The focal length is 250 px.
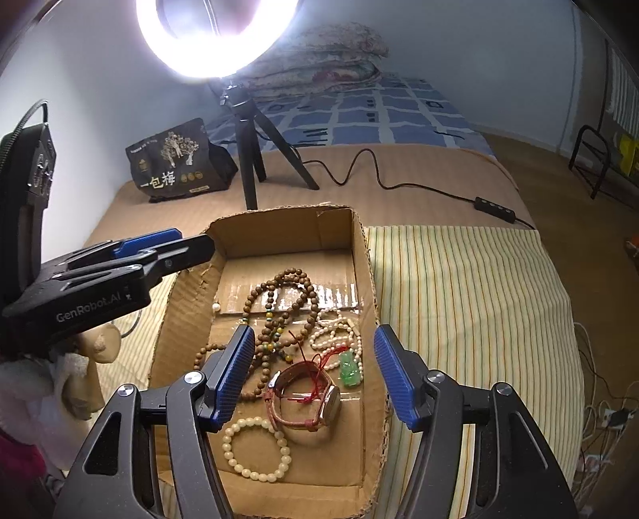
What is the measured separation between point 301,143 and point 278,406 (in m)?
0.524

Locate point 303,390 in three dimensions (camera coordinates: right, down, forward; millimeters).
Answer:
(-9, 105, 188)

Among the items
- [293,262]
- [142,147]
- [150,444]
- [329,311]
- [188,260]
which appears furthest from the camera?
[142,147]

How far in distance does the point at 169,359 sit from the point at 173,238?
10.4cm

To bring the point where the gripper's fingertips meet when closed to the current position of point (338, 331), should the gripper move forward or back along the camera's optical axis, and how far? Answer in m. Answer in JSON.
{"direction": "forward", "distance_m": 0.089}

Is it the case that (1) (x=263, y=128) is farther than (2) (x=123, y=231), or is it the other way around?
(2) (x=123, y=231)

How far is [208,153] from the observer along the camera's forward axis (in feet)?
1.177

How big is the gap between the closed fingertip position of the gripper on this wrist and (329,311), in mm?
101

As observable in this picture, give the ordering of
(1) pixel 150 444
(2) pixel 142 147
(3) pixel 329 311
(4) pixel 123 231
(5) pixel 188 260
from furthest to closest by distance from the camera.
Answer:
(4) pixel 123 231 > (2) pixel 142 147 > (3) pixel 329 311 > (5) pixel 188 260 > (1) pixel 150 444

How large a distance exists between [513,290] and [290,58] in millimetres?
1050

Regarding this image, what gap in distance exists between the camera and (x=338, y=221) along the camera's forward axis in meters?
0.245

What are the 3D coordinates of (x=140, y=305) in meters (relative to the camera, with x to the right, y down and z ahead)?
(-0.075, 0.017, 0.086)

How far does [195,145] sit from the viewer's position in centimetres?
35.6

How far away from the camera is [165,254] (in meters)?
0.124

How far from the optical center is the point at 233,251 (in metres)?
0.283

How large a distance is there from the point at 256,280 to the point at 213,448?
18.1 cm

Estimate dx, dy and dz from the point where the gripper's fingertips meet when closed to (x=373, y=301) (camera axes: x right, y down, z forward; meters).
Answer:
(0.041, -0.011, 0.041)

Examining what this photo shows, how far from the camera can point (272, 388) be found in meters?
0.175

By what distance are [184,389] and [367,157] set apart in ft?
1.442

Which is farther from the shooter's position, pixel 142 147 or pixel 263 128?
pixel 142 147

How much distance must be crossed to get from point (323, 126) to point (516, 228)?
0.519 meters

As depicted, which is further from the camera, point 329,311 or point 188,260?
point 329,311

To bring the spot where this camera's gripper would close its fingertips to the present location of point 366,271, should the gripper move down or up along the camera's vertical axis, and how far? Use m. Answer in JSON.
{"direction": "up", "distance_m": 0.032}

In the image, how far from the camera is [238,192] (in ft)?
1.349

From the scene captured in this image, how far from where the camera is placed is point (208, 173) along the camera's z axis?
38.6cm

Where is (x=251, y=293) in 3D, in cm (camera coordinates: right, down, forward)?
(-6.7, 3.0, 25.5)

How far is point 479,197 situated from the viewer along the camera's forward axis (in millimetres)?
293
